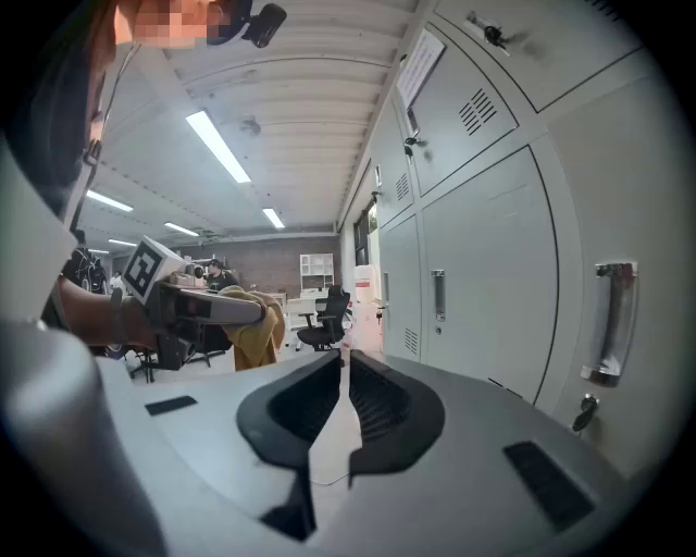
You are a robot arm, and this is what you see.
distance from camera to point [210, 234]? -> Approximately 13.2 feet.
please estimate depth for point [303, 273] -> Its depth is about 14.3 feet.
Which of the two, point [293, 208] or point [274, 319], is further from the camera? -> Point [293, 208] is the more distant one.
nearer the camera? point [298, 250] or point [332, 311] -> That would be point [332, 311].
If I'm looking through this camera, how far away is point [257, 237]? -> About 13.6 feet from the camera.
